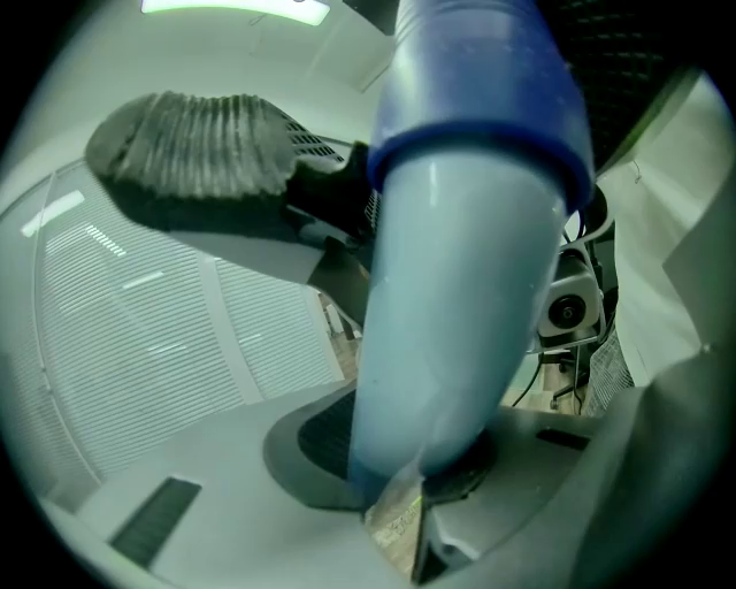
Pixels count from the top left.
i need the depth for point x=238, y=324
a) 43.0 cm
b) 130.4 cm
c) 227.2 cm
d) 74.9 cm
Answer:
d) 74.9 cm
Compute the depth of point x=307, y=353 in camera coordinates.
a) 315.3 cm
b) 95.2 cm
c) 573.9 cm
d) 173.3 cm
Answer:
b) 95.2 cm
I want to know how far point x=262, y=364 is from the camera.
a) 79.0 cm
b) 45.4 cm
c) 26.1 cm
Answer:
a) 79.0 cm
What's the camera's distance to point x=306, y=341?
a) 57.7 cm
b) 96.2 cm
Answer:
b) 96.2 cm
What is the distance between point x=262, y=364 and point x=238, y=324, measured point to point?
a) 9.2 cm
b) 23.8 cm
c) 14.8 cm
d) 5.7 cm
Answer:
b) 23.8 cm
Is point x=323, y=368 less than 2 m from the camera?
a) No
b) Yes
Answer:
b) Yes
